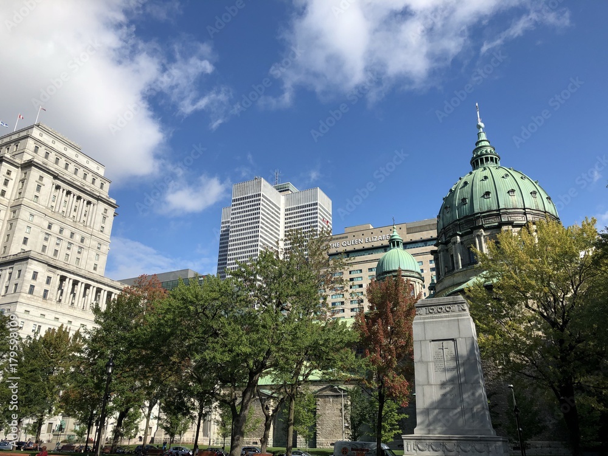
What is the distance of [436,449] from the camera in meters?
15.8

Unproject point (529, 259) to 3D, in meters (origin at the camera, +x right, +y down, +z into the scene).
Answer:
(16.17, 2.25, 31.88)

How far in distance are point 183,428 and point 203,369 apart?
1274 inches

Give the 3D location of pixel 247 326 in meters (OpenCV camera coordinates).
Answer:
(-3.91, 6.80, 30.55)

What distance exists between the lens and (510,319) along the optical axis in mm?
32781

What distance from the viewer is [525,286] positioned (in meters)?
30.8

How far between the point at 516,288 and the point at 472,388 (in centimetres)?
1729

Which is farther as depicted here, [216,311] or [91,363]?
[91,363]

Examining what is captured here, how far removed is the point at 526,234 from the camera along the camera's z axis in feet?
114

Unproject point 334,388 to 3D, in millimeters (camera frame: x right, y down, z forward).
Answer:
(4092, 21785, 60375)

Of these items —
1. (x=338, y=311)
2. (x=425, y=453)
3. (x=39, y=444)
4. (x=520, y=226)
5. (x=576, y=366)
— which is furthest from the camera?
(x=520, y=226)

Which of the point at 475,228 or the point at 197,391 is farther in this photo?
the point at 475,228

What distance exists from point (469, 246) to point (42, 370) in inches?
2116

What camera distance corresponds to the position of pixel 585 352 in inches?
1137

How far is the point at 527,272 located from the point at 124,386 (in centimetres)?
3044

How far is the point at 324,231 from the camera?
36.1 meters

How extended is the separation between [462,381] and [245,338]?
45.4 ft

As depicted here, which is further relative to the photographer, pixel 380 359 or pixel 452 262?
pixel 452 262

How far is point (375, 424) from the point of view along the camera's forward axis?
147 ft

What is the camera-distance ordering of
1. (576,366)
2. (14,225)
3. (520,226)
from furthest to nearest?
(14,225) → (520,226) → (576,366)

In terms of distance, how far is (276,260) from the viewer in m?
32.3

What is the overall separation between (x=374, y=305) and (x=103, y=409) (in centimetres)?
2053

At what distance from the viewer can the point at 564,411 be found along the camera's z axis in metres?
28.3
